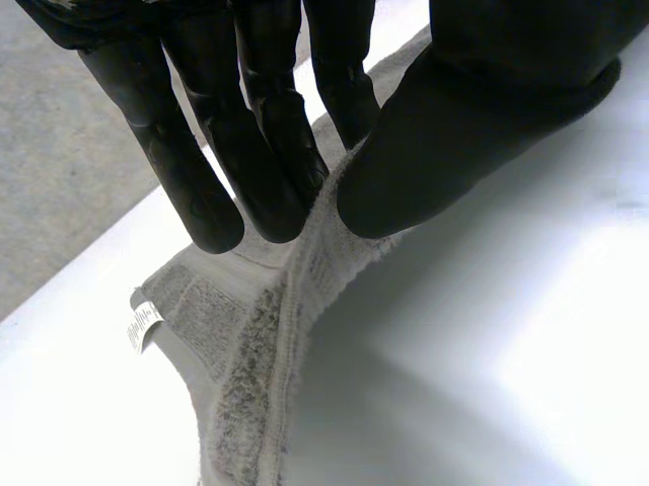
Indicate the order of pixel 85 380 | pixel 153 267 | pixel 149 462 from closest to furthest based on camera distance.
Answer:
pixel 149 462 < pixel 85 380 < pixel 153 267

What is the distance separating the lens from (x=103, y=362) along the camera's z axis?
1.449 ft

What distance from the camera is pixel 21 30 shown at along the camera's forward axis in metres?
0.554

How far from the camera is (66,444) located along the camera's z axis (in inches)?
15.04

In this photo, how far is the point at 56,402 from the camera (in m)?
0.431

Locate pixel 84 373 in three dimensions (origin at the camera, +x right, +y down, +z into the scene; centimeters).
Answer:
(-27.1, 14.3, 44.4)

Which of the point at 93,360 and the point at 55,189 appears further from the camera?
the point at 55,189

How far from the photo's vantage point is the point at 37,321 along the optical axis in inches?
22.39

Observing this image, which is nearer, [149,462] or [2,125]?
[149,462]

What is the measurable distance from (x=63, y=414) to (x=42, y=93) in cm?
46.0

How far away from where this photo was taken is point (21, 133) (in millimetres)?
579

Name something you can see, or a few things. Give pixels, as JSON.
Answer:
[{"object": "white label", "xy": [143, 328]}]

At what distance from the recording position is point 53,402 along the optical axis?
432 millimetres

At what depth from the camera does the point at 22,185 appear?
594 mm

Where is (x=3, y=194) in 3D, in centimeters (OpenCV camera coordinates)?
(-47.6, -7.6, 58.3)

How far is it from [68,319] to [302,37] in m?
0.673

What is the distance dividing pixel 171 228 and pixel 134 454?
322 millimetres

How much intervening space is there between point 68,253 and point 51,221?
0.192 ft
